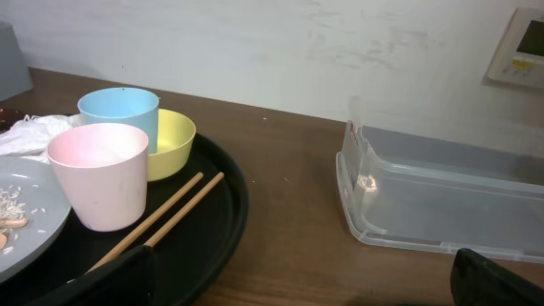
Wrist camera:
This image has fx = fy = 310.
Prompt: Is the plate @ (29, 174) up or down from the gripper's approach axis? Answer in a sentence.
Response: To aim directly at the plate @ (29, 174), the end effector must shift, in its own frame, down.

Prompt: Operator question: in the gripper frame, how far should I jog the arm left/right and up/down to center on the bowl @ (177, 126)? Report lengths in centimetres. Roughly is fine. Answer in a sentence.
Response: To line the gripper up with the bowl @ (177, 126) in its own frame, it should move 17 centimetres to the left and 7 centimetres down.

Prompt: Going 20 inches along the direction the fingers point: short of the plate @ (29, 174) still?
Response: no

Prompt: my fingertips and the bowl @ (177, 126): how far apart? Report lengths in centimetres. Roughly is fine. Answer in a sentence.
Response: The bowl @ (177, 126) lies roughly 37 centimetres from the fingertips.

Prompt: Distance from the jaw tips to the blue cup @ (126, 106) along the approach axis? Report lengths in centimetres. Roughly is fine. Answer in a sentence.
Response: Only counting the approach direction, the blue cup @ (126, 106) is forward of the fingertip plane by 28 centimetres.

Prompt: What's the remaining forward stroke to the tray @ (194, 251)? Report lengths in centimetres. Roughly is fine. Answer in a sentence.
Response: Only counting the approach direction, the tray @ (194, 251) is forward of the fingertip plane by 15 centimetres.

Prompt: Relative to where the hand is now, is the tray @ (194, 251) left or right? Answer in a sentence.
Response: Relative to my fingers, the tray @ (194, 251) is on my left.

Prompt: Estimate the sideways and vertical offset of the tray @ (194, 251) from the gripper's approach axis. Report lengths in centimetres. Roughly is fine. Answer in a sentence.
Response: Aligning the claw with the tray @ (194, 251) in the gripper's frame takes 10 centimetres to the left and 14 centimetres down.

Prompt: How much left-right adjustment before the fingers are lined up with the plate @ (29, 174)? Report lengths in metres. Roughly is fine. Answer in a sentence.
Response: The sideways correction needed to align the end effector with the plate @ (29, 174) is 0.29 metres to the left.

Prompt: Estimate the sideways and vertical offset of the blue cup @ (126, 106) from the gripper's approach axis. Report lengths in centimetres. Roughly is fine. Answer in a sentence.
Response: The alignment correction needed for the blue cup @ (126, 106) in the gripper's own frame is 21 centimetres to the left and 3 centimetres down.

